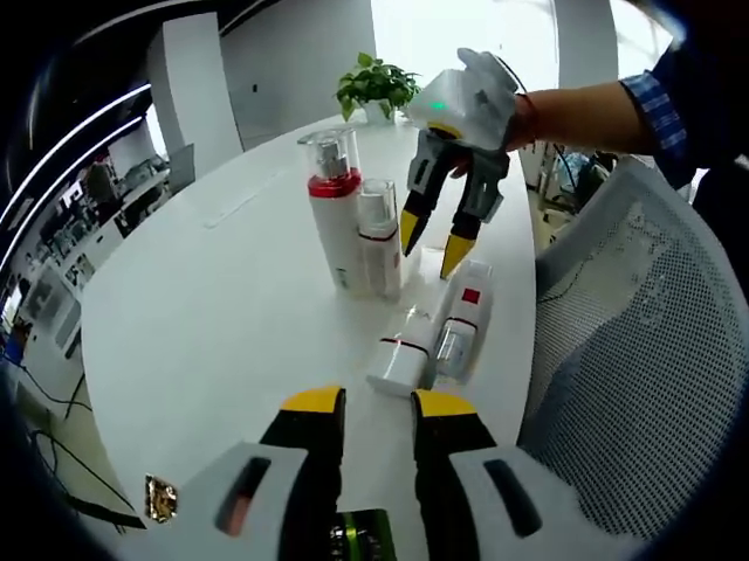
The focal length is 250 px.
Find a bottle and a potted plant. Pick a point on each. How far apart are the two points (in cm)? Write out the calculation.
Bottle: at (378, 213), depth ~ 18.2 cm
Potted plant: at (378, 87), depth ~ 80.5 cm
Difference across the image ~ 76.6 cm
Depth difference = 80.5 - 18.2 = 62.3 cm
Distance = sqrt(difference across the image**2 + depth difference**2) = sqrt(76.6**2 + 62.3**2) = 98.7 cm
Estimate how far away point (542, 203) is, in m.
1.632
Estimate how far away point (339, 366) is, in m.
0.210
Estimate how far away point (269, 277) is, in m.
0.299
